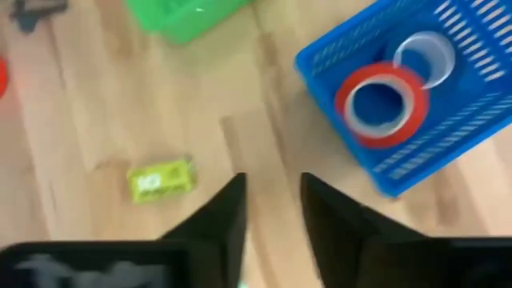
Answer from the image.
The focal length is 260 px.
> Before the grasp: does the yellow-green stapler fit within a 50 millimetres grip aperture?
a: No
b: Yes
b: Yes
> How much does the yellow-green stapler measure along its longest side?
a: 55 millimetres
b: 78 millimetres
a: 55 millimetres
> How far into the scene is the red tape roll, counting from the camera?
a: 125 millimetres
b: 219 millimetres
b: 219 millimetres
